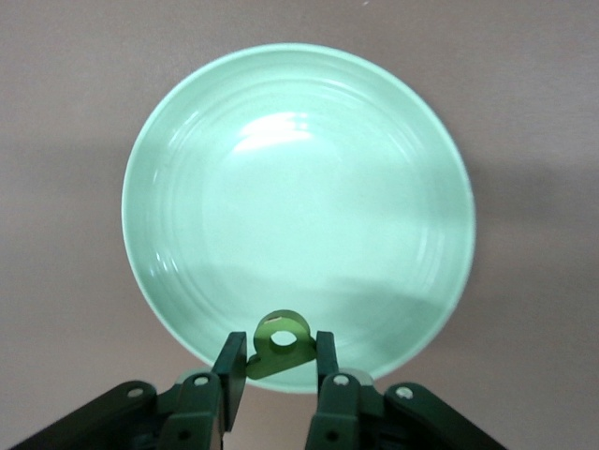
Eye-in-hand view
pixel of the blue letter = not found
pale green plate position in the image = column 299, row 207
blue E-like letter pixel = no blue E-like letter in view
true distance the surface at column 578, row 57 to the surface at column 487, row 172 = 70 mm
